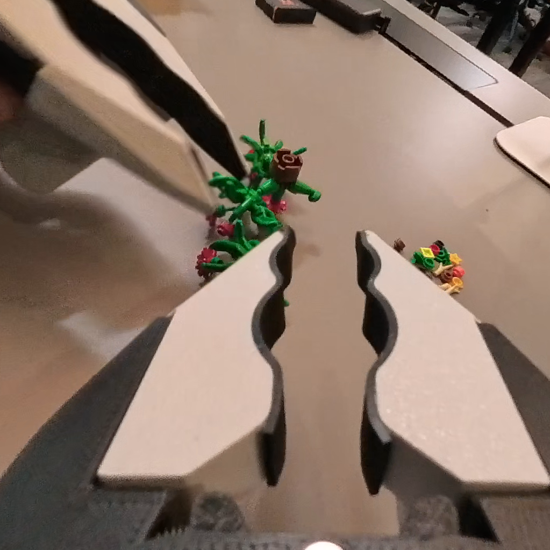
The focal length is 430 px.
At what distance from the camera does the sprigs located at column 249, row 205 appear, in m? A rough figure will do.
Looks like 0.22 meters.
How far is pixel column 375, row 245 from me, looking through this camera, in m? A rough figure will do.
0.12 meters.
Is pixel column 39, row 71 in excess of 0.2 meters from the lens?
Nope.
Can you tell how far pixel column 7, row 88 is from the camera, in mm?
I'd say 147 millimeters.
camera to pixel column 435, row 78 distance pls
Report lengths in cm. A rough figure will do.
It's about 47 centimeters away.
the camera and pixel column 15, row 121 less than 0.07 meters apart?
Nope.
